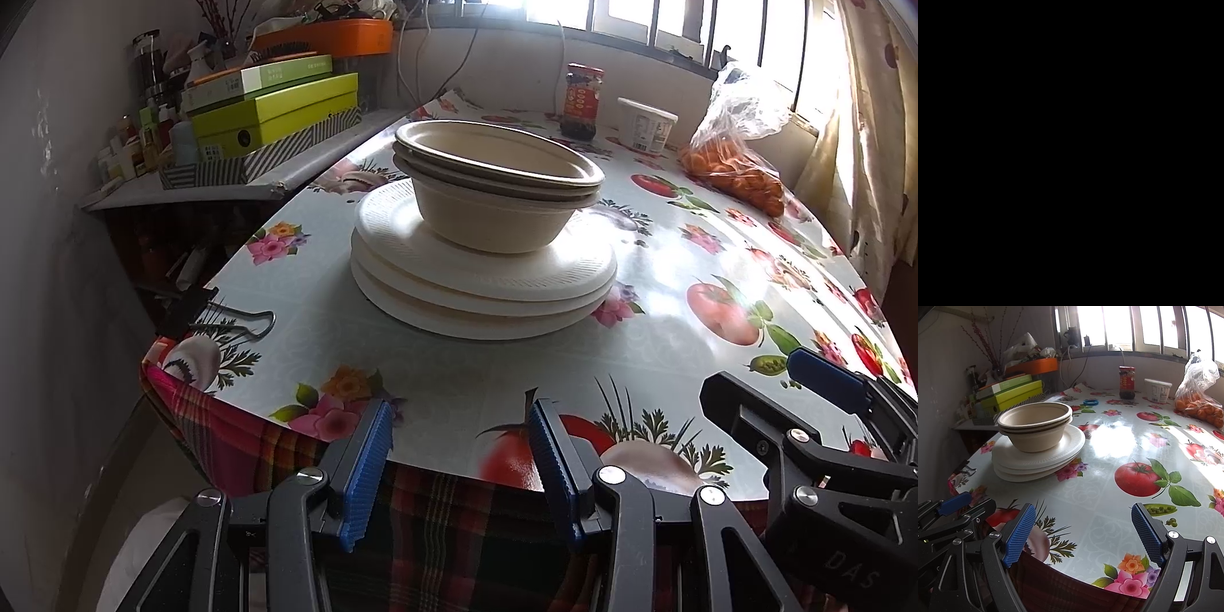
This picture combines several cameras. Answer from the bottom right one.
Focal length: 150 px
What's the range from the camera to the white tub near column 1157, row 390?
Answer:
Looks like 0.435 meters.
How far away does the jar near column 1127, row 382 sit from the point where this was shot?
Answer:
About 0.477 meters from the camera.
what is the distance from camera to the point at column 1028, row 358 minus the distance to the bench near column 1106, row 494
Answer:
My estimate is 0.455 meters.
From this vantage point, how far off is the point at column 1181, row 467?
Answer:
0.185 meters.
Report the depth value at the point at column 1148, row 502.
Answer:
I'd say 0.149 meters.
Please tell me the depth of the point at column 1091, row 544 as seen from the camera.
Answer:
0.122 meters, roughly.
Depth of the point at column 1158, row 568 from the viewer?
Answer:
Close to 0.085 meters.
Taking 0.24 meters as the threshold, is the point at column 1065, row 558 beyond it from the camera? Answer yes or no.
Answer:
No
